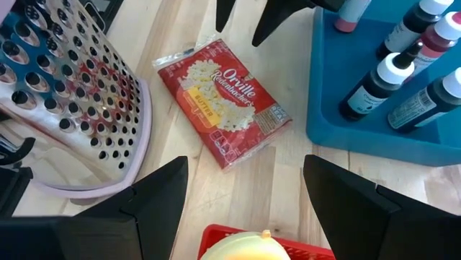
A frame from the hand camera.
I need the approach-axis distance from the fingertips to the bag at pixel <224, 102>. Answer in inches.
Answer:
Approximately 7.5 in.
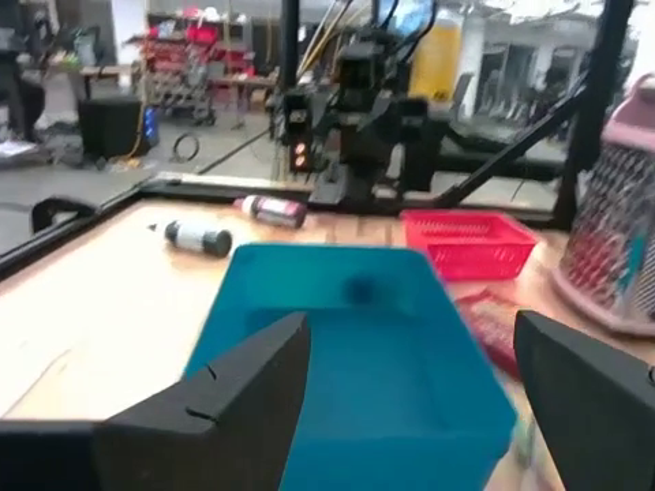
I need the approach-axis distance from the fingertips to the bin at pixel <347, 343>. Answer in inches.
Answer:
Approximately 10.0 in.
